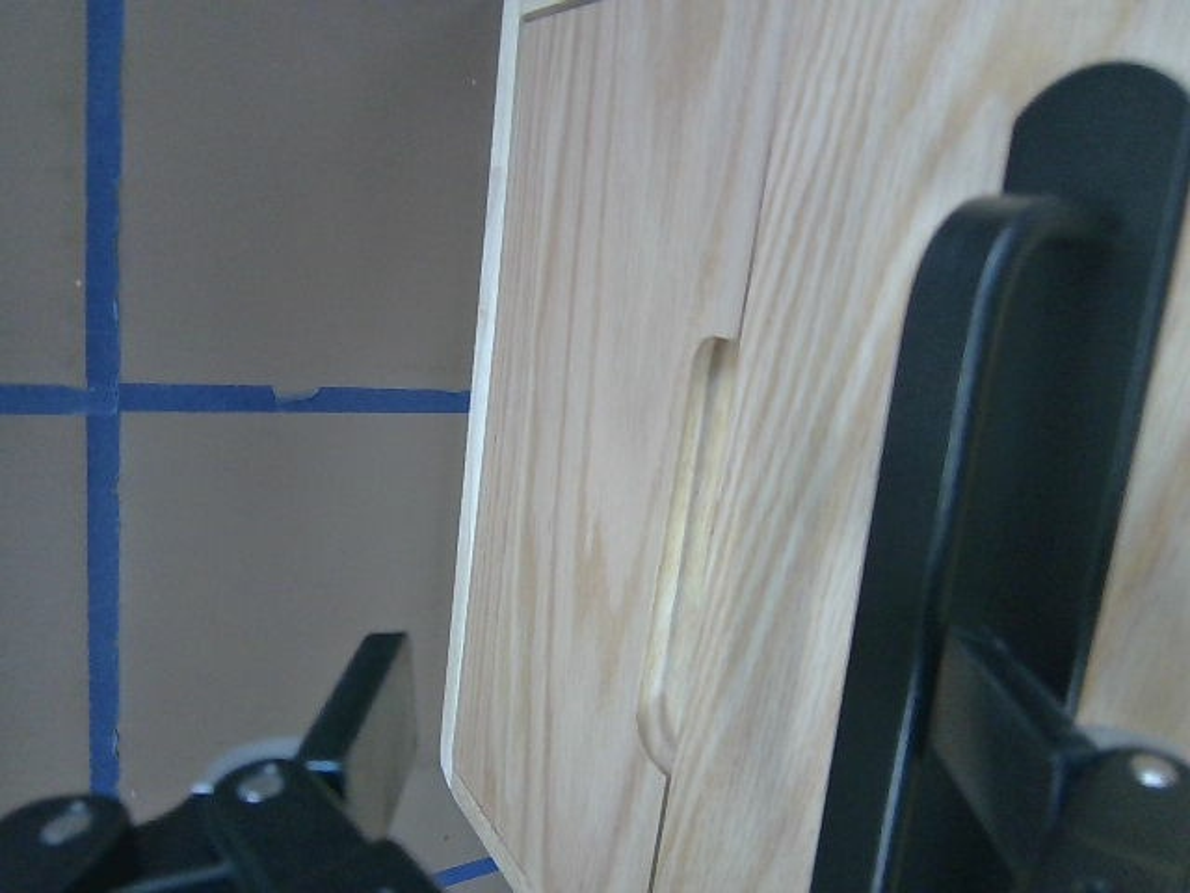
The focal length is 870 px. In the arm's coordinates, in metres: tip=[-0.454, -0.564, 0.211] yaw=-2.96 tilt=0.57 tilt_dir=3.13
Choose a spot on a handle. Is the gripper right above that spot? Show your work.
Handle: at (949, 560)
Spot straight below the gripper: (356, 407)
Error right in the picture: about 0.023 m
Error up in the picture: about 0.027 m (measured in the arm's xy plane; from this camera angle, the point appears below the landing spot)
Picture right, in the arm's axes = (cos(yaw), sin(yaw)) = (cos(-2.96), sin(-2.96)) = (-0.984, -0.181)
Picture up, in the arm's axes = (-sin(yaw), cos(yaw)) = (0.181, -0.984)
Move = error right * picture right + error up * picture up = 0.023 * (-0.984, -0.181) + 0.027 * (0.181, -0.984) = (-0.018, -0.031) m
New position = tip + move = (-0.454, -0.564) + (-0.018, -0.031) = (-0.472, -0.595) m
Length of the move = sqrt((-0.018)^2 + (-0.031)^2) = 0.036 m
Lined up (within 0.02 m)? 0.036 >= 0.02, so no
